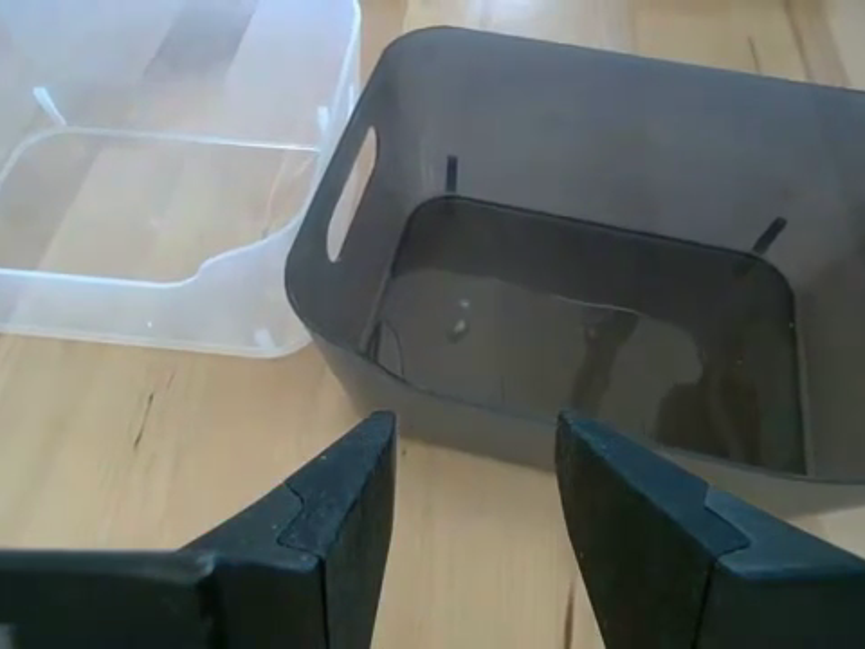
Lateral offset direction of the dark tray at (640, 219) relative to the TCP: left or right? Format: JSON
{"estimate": "right"}
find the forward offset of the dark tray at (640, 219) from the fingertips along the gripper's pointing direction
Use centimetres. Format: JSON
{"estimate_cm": 17.1}
